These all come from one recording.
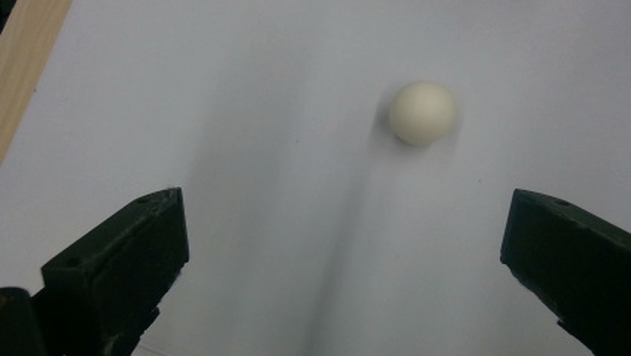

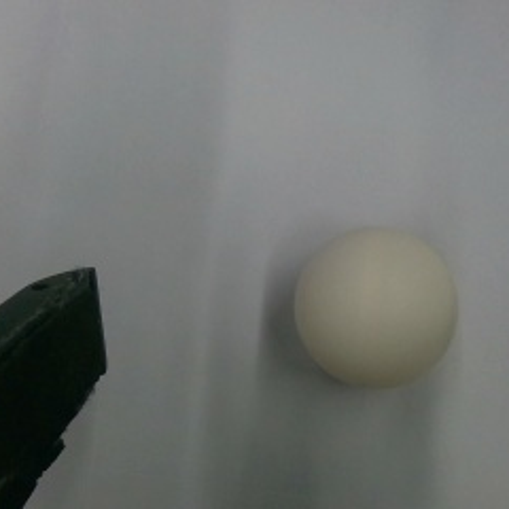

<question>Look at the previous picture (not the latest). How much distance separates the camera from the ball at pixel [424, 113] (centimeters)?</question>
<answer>About 19.0 cm.</answer>
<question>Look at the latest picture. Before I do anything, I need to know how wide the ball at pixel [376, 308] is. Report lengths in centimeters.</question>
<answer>About 3.9 cm.</answer>
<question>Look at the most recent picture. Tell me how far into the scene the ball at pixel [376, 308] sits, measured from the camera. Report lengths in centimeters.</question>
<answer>About 10.2 cm.</answer>
